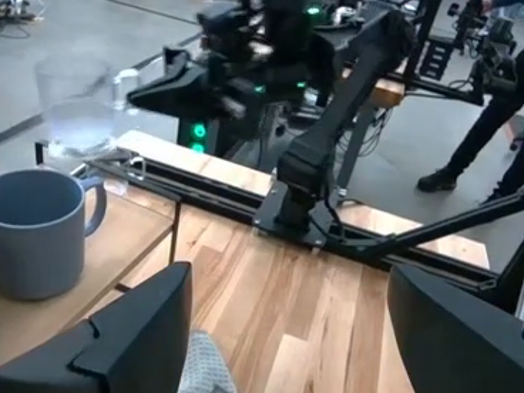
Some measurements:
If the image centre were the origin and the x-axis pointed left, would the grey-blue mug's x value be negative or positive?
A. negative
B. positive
B. positive

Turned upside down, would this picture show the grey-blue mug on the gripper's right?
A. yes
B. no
A. yes

